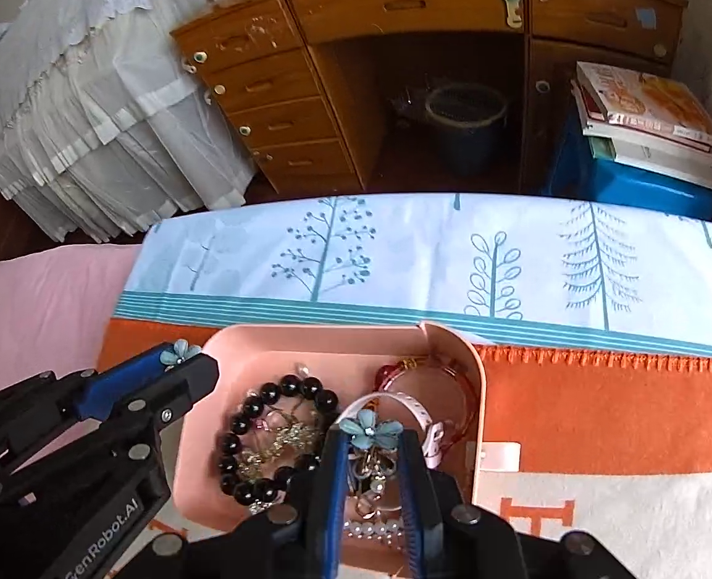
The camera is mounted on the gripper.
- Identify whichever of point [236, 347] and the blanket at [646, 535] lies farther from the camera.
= point [236, 347]
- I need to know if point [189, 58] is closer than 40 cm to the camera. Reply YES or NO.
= NO
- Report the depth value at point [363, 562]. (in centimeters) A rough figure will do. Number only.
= 15
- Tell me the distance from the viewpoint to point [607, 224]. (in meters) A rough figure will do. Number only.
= 0.24
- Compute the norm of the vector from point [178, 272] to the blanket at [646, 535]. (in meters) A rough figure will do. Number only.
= 0.43
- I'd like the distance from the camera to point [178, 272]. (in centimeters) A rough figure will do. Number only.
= 34
